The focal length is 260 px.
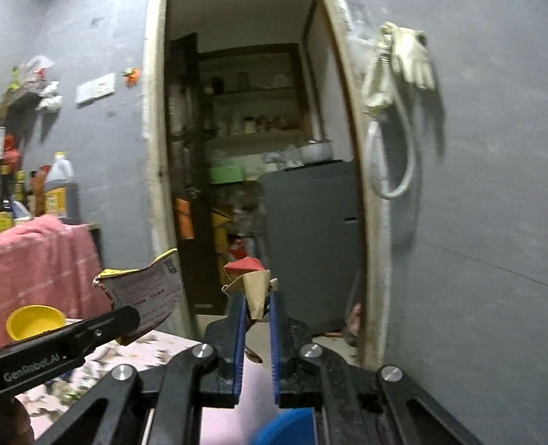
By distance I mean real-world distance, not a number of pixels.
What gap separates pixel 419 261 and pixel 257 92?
70.48 inches

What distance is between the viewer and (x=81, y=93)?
694mm

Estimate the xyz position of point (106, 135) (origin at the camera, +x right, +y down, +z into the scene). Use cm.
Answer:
(-57.1, -31.3, 72.9)

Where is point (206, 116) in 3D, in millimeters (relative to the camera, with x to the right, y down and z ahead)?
(-532, -863, 1936)

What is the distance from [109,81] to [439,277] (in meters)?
1.28

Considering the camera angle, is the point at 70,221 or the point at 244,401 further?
the point at 70,221

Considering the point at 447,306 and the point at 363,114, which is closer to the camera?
the point at 447,306

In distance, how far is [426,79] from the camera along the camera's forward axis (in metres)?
0.51

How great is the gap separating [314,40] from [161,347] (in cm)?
204.1

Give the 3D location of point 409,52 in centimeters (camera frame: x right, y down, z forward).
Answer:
(36.2, -44.9, 50.7)

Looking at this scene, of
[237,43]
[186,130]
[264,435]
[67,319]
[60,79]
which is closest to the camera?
[264,435]

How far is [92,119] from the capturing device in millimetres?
715

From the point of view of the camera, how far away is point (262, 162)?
6.994 ft

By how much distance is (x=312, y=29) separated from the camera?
1.53m

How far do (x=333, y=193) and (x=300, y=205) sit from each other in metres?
0.17

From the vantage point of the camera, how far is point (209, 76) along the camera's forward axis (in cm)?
194.4

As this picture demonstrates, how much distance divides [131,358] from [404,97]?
1.00 m

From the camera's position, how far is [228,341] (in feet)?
0.27

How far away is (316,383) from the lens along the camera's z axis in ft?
0.22

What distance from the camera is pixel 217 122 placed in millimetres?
1982

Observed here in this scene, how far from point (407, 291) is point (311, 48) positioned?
71.96 inches

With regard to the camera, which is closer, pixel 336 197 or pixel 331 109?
pixel 336 197

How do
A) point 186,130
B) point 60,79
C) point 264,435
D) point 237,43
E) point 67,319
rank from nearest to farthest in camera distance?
point 264,435
point 67,319
point 60,79
point 186,130
point 237,43
